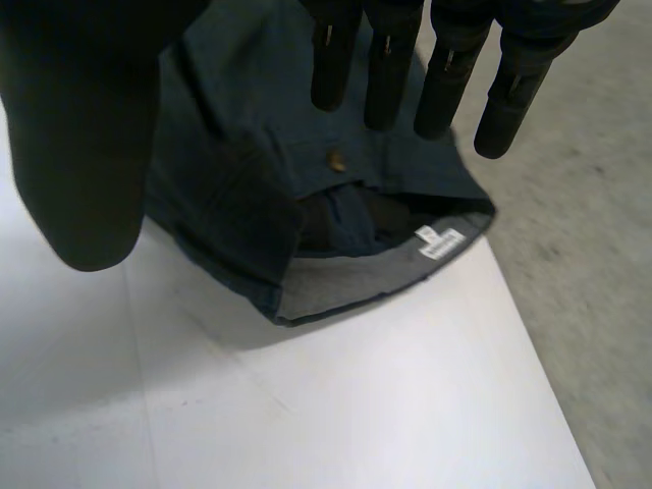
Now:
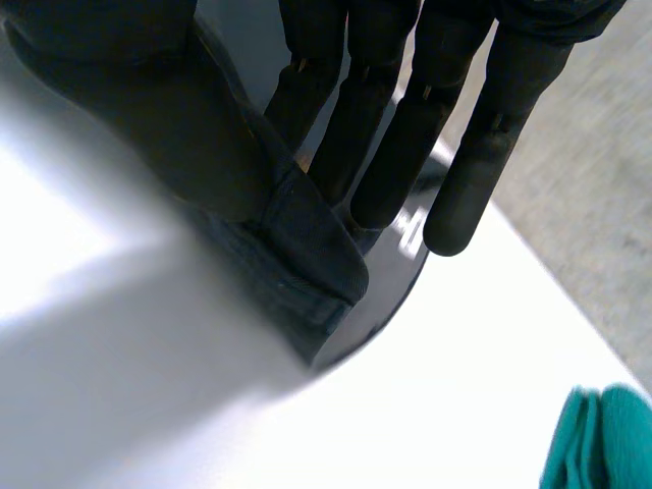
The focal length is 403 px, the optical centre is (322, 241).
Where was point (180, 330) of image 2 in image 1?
[116, 337]
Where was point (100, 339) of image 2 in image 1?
[27, 320]
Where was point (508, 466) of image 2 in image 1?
out of view
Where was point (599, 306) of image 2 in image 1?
[603, 453]
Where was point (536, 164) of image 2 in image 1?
[571, 279]
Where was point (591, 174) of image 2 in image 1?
[628, 308]
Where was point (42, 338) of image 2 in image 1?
out of view
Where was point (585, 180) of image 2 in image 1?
[620, 313]
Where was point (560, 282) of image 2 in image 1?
[566, 412]
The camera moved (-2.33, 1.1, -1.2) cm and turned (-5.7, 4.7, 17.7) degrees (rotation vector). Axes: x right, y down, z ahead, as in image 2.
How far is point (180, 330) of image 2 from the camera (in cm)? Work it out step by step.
In image 1: (116, 337)
Lens distortion: small
Without the rotation = (116, 337) rotated by (5.7, -4.7, -17.7) degrees = (113, 363)
Parallax in x = 113 − 180 = -67 px
Pixels from centre = 113 − 322 = -209 px
Depth = (focal length × move right − pixels from centre × move ahead) ÷ parallax = (403 × (-2.33) − (-209) × (-1.2)) ÷ (-67) = (-938.99 − 250.8) ÷ (-67) = -1189.79 ÷ (-67) = 17.8 cm
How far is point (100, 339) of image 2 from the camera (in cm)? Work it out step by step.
In image 1: (27, 320)
Lens distortion: small
Without the rotation = (27, 320) rotated by (5.7, -4.7, -17.7) degrees = (16, 377)
Parallax in x = 16 − 100 = -84 px
Pixels from centre = 16 − 322 = -306 px
Depth = (focal length × move right − pixels from centre × move ahead) ÷ parallax = (403 × (-2.33) − (-306) × (-1.2)) ÷ (-84) = (-938.99 − 367.2) ÷ (-84) = -1306.19 ÷ (-84) = 15.5 cm
